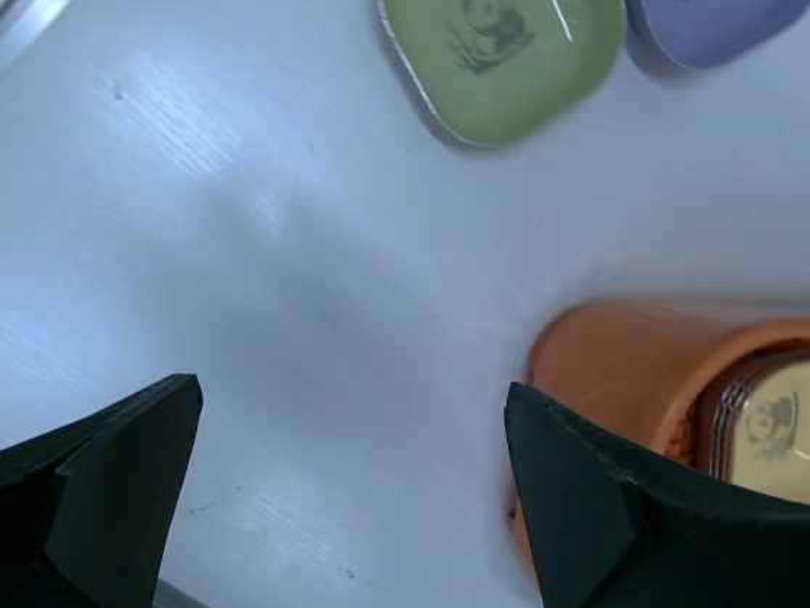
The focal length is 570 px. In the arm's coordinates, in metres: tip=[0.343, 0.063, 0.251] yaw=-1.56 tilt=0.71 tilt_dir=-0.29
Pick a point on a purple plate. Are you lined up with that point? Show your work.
Purple plate: at (720, 18)
Spot straight below the gripper: (273, 279)
Offset right in the image ≈ 0.314 m
Offset up in the image ≈ 0.179 m
Image right, in the arm's axes = (cos(yaw), sin(yaw)) = (cos(-1.56), sin(-1.56)) = (0.011, -1.000)
Image up, in the arm's axes = (-sin(yaw), cos(yaw)) = (1.000, 0.011)
Move = offset right × image right + offset up × image up = 0.314 × (0.011, -1.000) + 0.179 × (1.000, 0.011) = (0.182, -0.312) m
New position = tip + move = (0.343, 0.063) + (0.182, -0.312) = (0.525, -0.249) m
Length of the move = √(0.182² + (-0.312)²) = 0.361 m
Lined up (within 0.02 m)? 0.361 ≥ 0.02, so no
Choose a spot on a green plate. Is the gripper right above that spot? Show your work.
Green plate: at (502, 47)
Spot straight below the gripper: (273, 279)
Offset right in the image ≈ 0.154 m
Offset up in the image ≈ 0.150 m
Image right, in the arm's axes = (cos(yaw), sin(yaw)) = (cos(-1.56), sin(-1.56)) = (0.011, -1.000)
Image up, in the arm's axes = (-sin(yaw), cos(yaw)) = (1.000, 0.011)
Move = offset right × image right + offset up × image up = 0.154 × (0.011, -1.000) + 0.150 × (1.000, 0.011) = (0.152, -0.152) m
New position = tip + move = (0.343, 0.063) + (0.152, -0.152) = (0.495, -0.089) m
Length of the move = √(0.152² + (-0.152)²) = 0.215 m
Lined up (within 0.02 m)? 0.215 ≥ 0.02, so no
